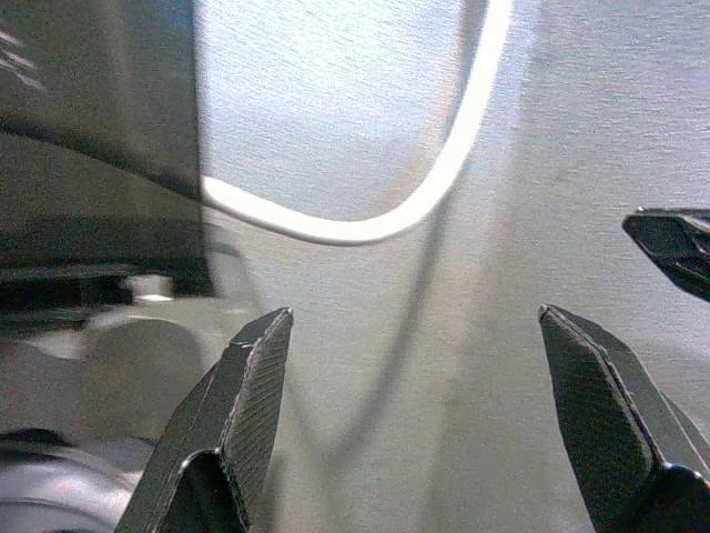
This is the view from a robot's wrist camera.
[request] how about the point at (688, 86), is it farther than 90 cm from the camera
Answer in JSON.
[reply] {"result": false}
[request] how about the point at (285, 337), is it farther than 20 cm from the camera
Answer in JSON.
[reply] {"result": false}
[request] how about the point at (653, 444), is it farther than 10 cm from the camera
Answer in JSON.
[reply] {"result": false}
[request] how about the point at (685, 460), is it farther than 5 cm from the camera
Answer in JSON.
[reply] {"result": true}
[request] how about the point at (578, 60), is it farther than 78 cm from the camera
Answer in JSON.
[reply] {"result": false}
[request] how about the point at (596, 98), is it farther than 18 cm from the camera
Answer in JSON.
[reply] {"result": true}
